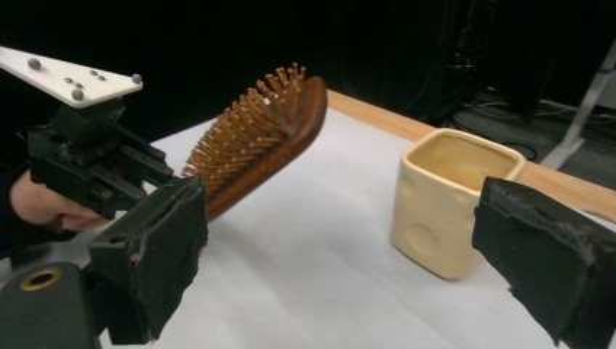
The range from the camera to point column 381, row 19 is 54 inches.
Looking at point column 413, row 268 and point column 560, row 169, the one further back is point column 560, row 169.
Between point column 526, row 249 and point column 439, row 48, the object deeper in the scene is point column 439, row 48.
The range offset of point column 228, row 294 beyond point column 79, row 92 is 3 inches.
The Euclidean distance from point column 526, row 249 to point column 439, row 48 measures 61 inches.
